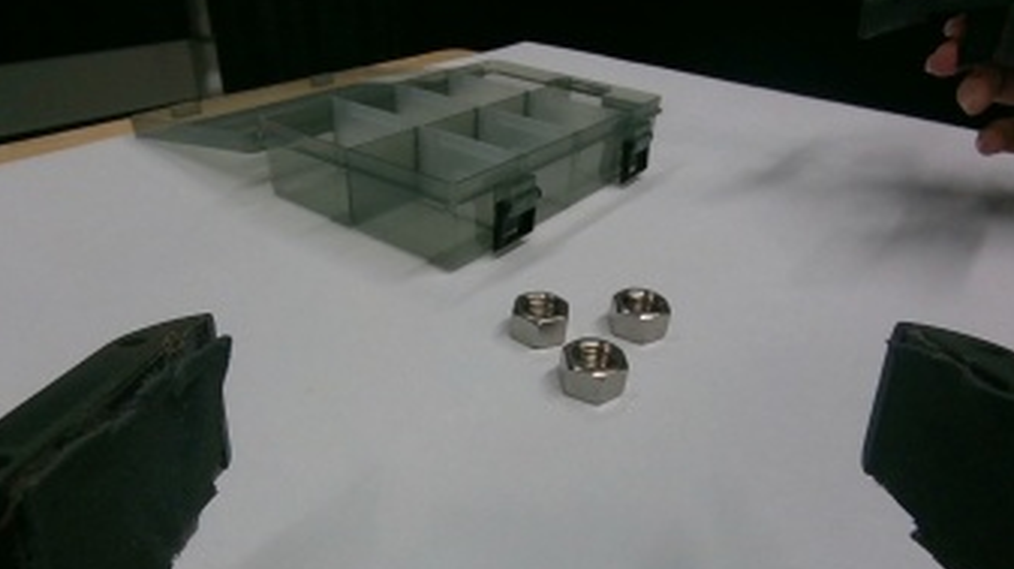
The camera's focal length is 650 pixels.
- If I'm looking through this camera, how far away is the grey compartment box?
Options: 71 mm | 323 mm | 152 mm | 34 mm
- 323 mm
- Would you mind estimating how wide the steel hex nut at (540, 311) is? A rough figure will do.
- 20 mm
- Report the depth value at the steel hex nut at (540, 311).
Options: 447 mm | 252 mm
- 252 mm
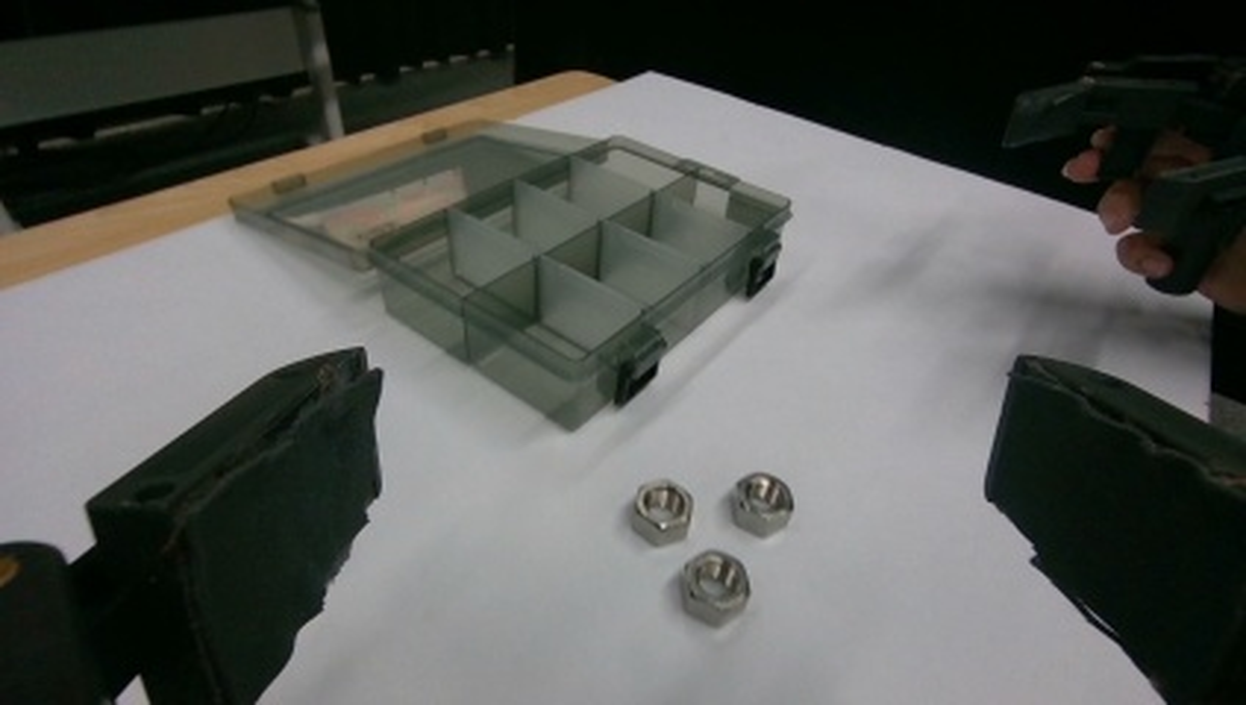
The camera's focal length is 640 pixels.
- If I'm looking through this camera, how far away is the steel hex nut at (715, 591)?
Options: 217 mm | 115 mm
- 217 mm
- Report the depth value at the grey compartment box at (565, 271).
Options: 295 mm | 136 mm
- 295 mm
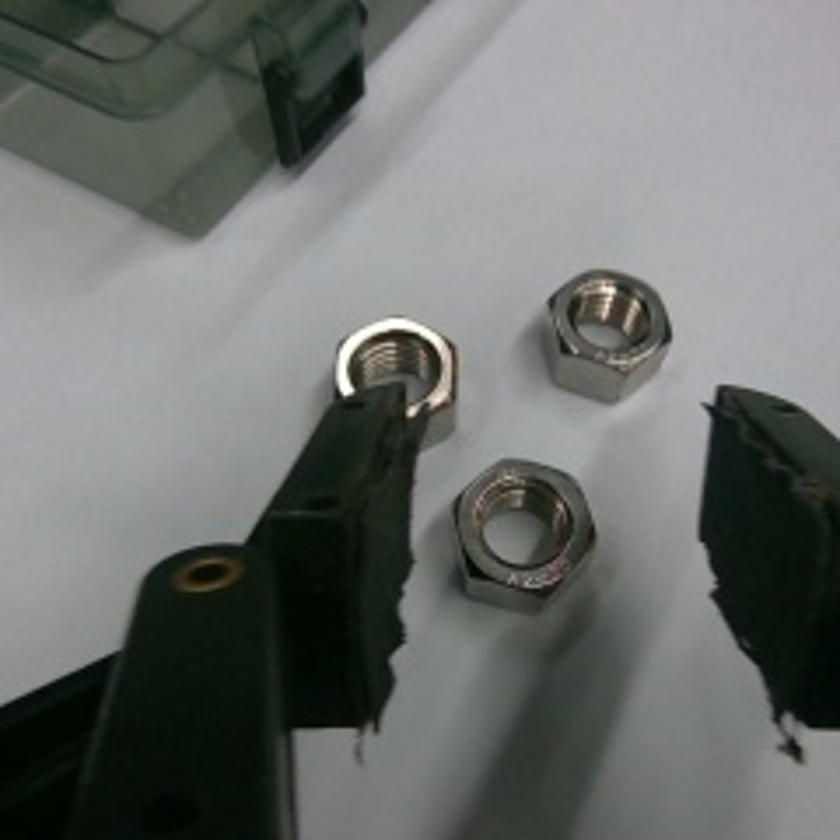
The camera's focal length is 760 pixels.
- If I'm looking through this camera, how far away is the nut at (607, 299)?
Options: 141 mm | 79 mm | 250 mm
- 141 mm
